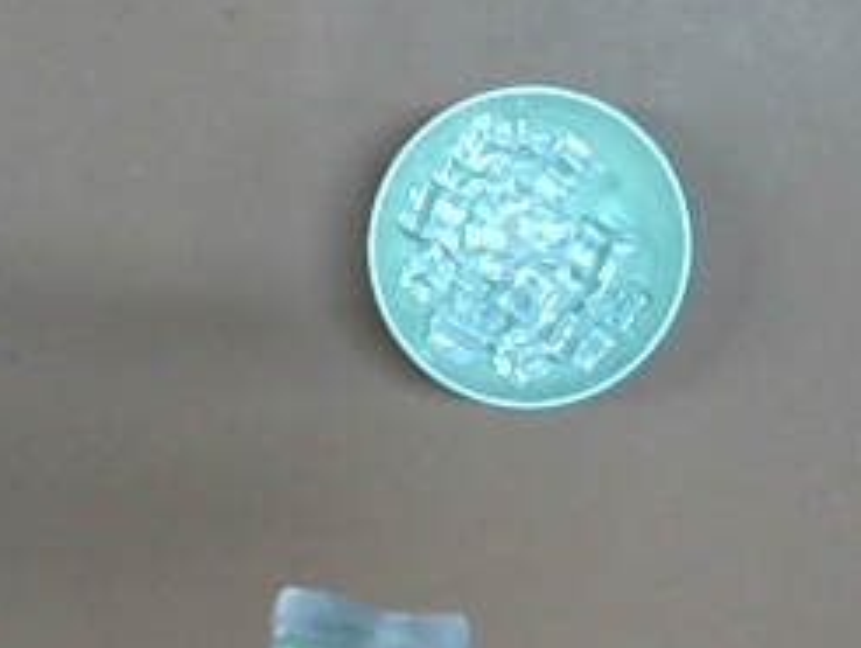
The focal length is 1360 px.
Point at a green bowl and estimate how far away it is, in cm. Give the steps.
Position in the image: (628, 197)
Endpoints: (530, 85), (530, 408)
Apparent span = 408 - 85 = 323 px
Actual span ≈ 13.6 cm
Distance = focal length * actual span / apparent span = 1360 * 13.6 / 323 = 57.3 cm
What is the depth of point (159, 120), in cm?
60.6
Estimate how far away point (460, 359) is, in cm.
58.9
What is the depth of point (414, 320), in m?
0.587
